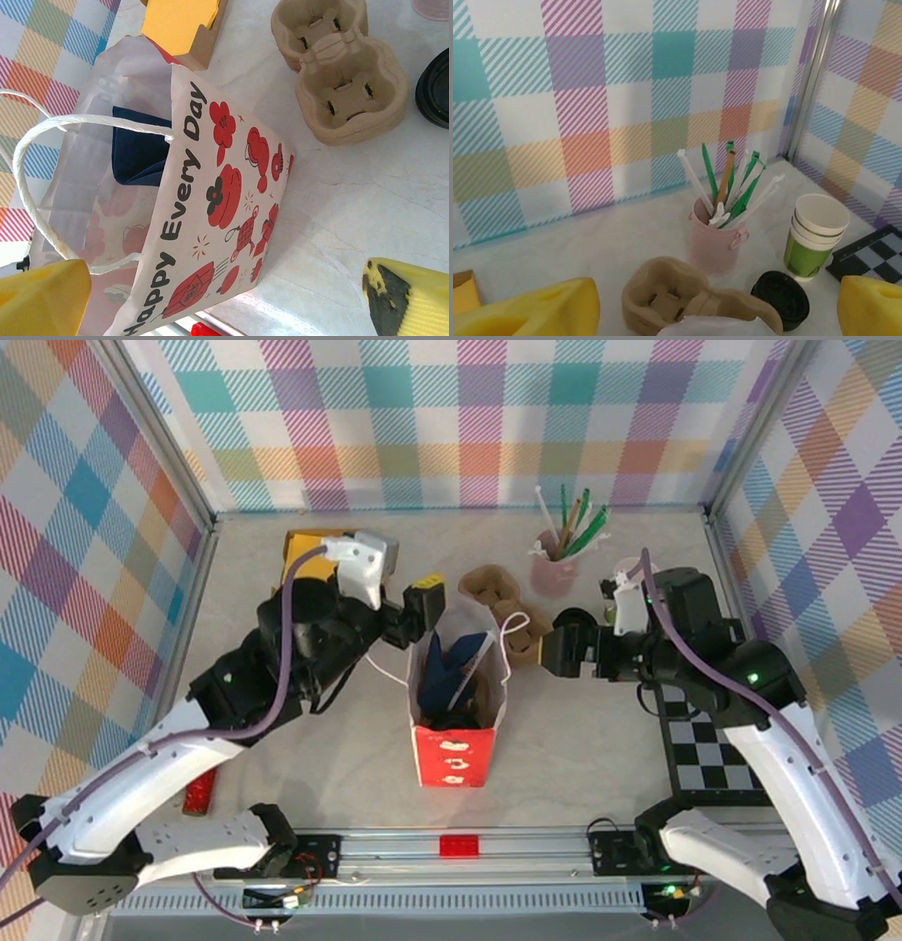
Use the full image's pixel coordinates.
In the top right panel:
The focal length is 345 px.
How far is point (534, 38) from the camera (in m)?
0.506
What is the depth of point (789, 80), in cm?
86.5
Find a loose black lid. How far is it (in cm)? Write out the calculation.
Location: (781, 297)
Edges: (762, 275), (803, 320)
Span in pixels = √((803 − 762)² + (320 − 275)²) = 61 px
True span ≈ 8.9 cm
Distance from the camera = focal length × true span / span in pixels = 345 × 8.9 / 61 = 50.3 cm
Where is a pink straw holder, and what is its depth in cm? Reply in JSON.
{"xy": [715, 239], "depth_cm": 55.3}
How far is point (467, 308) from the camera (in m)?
0.464
